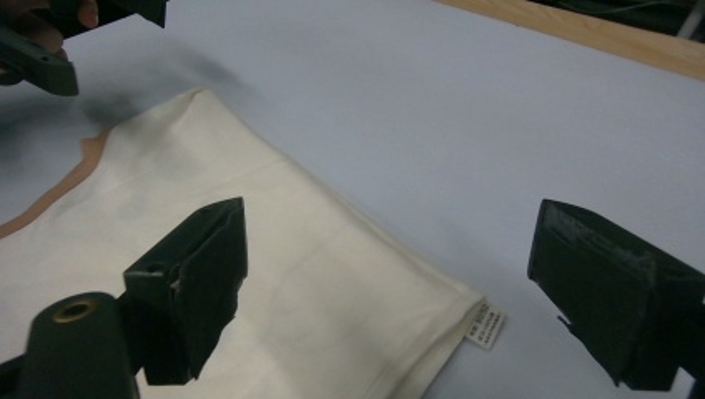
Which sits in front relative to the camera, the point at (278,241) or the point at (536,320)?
The point at (536,320).
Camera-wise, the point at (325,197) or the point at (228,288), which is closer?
The point at (228,288).
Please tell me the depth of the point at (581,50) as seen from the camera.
0.301 metres.
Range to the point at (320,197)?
0.227 metres.
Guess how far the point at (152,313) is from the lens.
0.062 metres.
